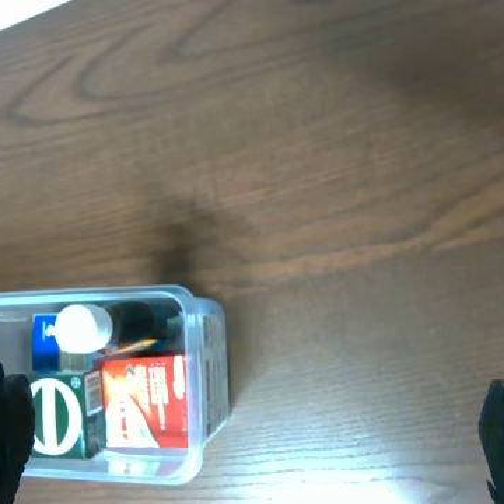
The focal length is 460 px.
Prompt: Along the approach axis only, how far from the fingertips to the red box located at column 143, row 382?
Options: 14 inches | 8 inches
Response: 8 inches

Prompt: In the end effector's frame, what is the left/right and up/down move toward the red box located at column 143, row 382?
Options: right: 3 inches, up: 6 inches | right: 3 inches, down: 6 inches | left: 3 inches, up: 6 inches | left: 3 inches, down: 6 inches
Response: left: 3 inches, down: 6 inches

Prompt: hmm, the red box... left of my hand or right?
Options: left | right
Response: left

